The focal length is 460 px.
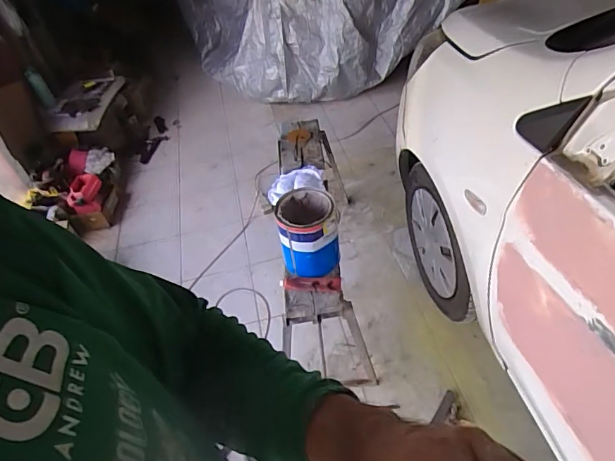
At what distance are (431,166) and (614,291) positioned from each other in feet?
2.812

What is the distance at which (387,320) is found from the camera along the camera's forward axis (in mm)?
1792

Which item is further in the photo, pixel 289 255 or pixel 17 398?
pixel 289 255

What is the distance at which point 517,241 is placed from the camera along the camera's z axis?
1.008 metres

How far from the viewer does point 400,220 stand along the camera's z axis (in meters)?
2.297

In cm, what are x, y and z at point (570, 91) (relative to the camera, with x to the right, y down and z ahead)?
(47.5, -25.1, 83.8)

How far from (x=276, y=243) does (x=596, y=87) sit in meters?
1.641

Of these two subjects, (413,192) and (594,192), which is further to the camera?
(413,192)

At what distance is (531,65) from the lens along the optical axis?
1005 millimetres

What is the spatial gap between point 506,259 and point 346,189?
1.489 m

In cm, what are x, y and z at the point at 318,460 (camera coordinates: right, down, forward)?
(0.7, 14.7, 29.6)

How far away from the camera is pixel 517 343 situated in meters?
1.133

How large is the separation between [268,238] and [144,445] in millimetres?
2044

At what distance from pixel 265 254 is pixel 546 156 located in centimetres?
149.7

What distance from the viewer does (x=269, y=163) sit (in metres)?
2.841

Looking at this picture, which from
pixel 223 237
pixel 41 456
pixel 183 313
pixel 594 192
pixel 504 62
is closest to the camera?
pixel 41 456

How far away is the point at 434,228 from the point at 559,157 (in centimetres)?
72.8

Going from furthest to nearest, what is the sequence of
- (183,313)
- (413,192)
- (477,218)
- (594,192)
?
(413,192) > (477,218) > (594,192) > (183,313)

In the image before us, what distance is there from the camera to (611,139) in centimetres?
78.3

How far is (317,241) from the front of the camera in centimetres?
127.0

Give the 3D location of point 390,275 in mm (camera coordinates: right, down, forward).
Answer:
(360, 197, 2014)

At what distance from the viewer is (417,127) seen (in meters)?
1.575

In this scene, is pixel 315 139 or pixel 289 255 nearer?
pixel 289 255
